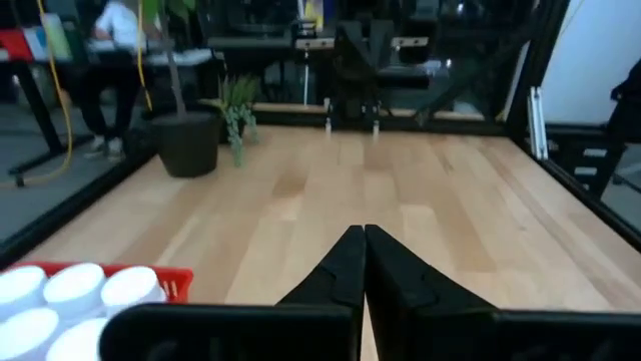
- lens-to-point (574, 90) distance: 0.737 m.
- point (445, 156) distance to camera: 0.612 m.
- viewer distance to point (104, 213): 0.424 m.
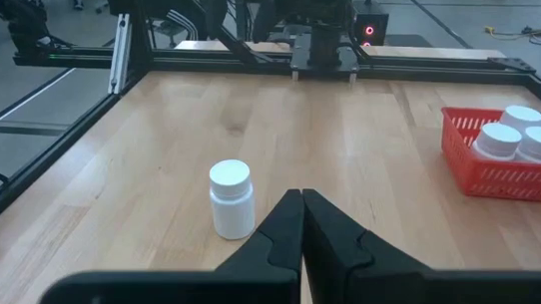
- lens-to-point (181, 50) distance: 0.699 m.
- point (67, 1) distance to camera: 4.614 m.
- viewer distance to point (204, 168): 0.405 m.
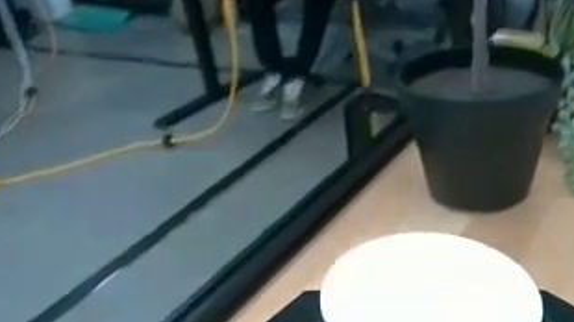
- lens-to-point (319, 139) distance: 2.484 m.
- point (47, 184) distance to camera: 2.542 m.
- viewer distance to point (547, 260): 0.371 m.
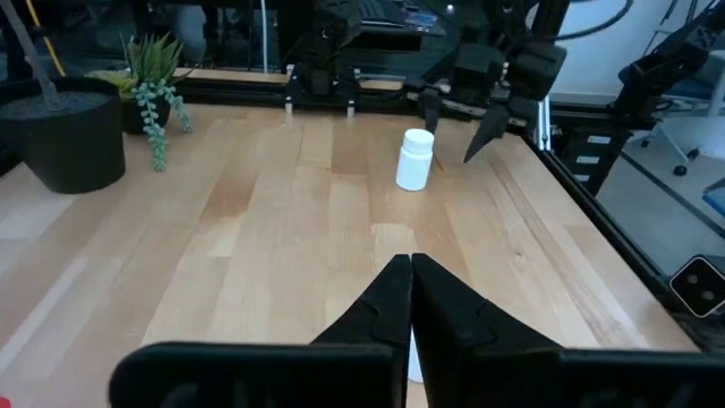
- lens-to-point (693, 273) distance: 0.331 m.
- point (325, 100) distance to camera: 0.622 m.
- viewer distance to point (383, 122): 0.619 m.
